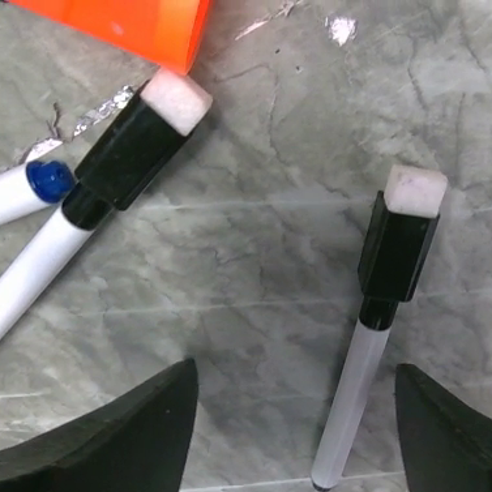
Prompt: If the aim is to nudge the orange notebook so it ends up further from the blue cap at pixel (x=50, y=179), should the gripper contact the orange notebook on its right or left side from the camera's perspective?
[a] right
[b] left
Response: b

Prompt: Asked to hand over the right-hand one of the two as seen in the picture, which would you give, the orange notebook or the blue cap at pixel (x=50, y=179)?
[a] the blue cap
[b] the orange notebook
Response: b

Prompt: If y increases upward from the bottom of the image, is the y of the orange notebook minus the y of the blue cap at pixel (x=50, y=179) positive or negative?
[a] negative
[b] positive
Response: b

